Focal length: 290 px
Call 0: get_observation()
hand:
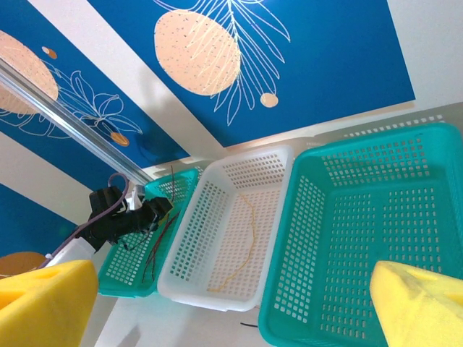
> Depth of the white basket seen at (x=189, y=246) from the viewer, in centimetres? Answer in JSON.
{"result_cm": 65.5}
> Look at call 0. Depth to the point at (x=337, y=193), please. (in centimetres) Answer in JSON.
{"result_cm": 57.9}
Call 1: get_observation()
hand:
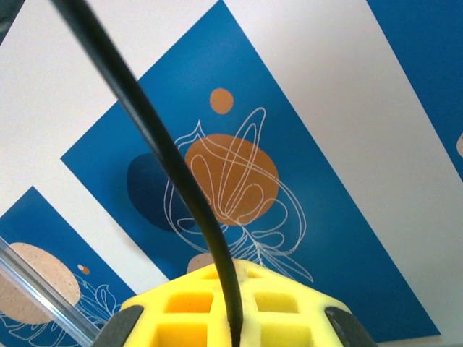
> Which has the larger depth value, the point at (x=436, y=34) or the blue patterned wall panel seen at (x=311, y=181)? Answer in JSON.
{"result": "blue patterned wall panel seen at (x=311, y=181)"}
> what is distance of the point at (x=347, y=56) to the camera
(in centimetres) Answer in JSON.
{"result_cm": 32.3}
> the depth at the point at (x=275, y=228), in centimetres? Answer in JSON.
{"result_cm": 46.5}
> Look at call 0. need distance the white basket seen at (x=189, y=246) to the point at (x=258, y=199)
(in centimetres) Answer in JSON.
{"result_cm": 20.1}
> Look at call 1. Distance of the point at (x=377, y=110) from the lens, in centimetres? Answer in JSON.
{"result_cm": 34.0}
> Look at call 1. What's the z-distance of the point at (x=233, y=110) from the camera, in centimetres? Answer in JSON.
{"result_cm": 39.4}
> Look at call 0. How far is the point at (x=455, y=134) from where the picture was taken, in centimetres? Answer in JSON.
{"result_cm": 39.9}
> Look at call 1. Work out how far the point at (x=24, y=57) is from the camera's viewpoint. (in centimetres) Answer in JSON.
{"result_cm": 45.7}
